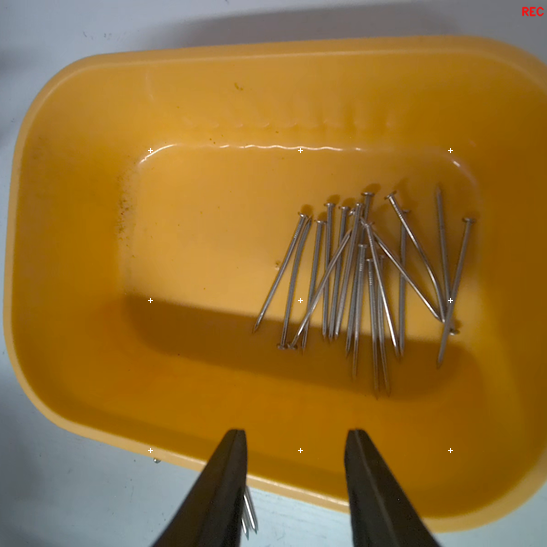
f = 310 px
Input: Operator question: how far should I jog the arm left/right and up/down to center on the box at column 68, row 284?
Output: Adjust 5.1 inches left and 0.1 inches up.
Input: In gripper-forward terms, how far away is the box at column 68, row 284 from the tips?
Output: I'd say 3.5 inches.
